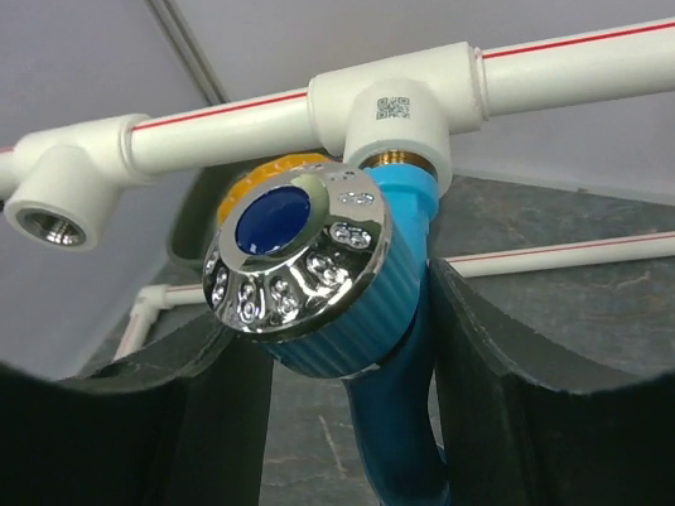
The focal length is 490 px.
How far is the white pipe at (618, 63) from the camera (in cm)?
16.6
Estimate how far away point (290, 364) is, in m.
0.078
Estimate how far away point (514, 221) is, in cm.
61.5
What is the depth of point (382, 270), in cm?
9.1
